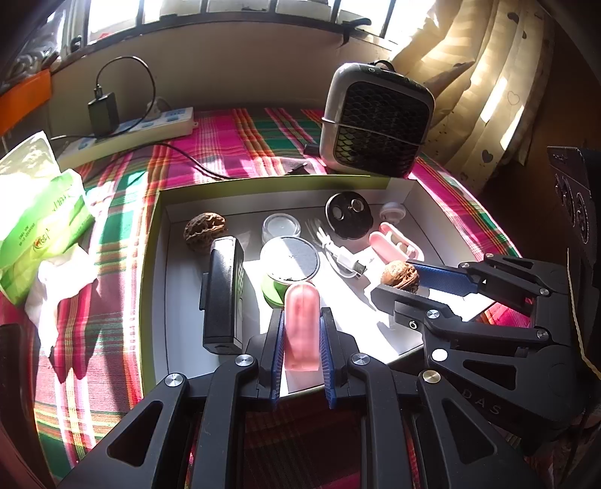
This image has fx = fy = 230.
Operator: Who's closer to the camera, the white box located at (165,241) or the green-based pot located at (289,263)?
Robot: the green-based pot
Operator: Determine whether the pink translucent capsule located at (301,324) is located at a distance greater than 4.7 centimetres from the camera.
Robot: yes
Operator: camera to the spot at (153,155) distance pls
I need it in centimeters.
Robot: 24 centimetres
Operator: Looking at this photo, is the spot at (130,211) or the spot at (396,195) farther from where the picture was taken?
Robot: the spot at (396,195)
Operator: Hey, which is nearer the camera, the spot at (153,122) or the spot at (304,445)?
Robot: the spot at (304,445)
